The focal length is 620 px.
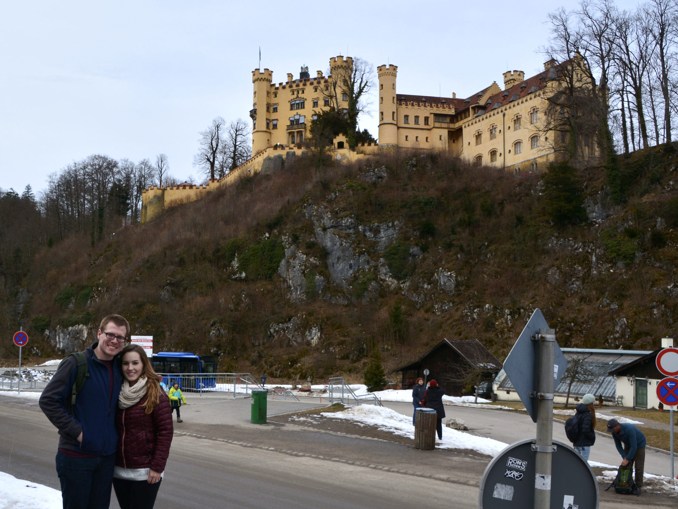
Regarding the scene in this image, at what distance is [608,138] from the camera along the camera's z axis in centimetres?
5362

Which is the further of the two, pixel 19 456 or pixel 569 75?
pixel 569 75

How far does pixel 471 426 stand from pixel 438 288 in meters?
33.0

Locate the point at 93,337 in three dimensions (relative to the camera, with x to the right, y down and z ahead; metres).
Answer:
(-24.75, 8.34, 61.71)

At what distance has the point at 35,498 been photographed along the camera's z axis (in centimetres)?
757

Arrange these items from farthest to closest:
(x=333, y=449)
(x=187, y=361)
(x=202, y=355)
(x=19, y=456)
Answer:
(x=202, y=355)
(x=187, y=361)
(x=333, y=449)
(x=19, y=456)

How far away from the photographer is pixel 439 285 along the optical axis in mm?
55020

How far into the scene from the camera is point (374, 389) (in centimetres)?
4185

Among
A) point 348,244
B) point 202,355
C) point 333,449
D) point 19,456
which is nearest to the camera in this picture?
point 19,456

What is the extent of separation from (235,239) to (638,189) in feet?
126

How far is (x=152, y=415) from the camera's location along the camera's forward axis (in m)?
4.97

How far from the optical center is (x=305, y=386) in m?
44.9

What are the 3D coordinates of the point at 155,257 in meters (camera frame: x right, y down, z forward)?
(-20.40, 0.33, 68.01)

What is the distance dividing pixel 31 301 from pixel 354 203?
42.6 metres

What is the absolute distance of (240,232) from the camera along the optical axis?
6632 cm

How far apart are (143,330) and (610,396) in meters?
41.2

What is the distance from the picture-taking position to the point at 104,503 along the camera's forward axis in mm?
4950

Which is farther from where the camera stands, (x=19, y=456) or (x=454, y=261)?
(x=454, y=261)

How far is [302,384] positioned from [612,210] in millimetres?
29137

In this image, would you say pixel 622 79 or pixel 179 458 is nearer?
pixel 179 458

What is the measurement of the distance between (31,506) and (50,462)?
4730 mm

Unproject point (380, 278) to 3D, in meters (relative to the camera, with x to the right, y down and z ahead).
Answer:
(3.86, 2.26, 57.71)

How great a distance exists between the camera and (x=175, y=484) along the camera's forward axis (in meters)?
10.1
